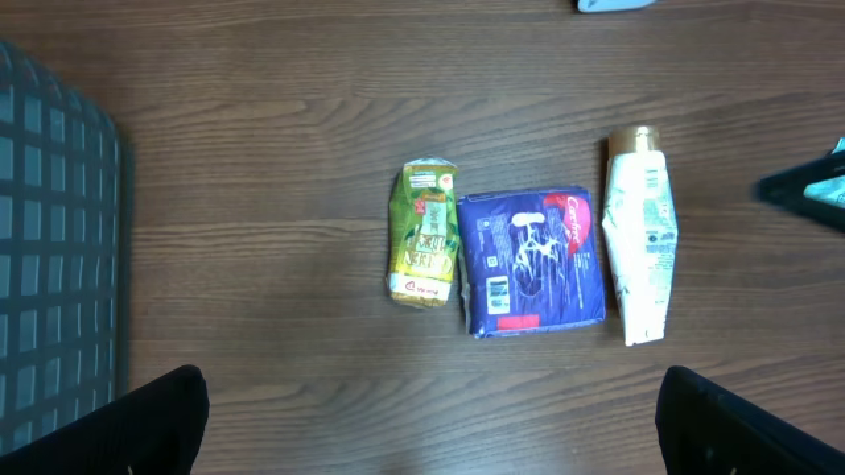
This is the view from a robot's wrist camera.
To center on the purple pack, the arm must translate right.
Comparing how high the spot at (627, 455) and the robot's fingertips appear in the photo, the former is lower.
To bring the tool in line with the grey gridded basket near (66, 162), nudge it left.
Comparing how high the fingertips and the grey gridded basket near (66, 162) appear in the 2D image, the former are lower.
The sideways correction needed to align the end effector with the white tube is 8 inches to the right.
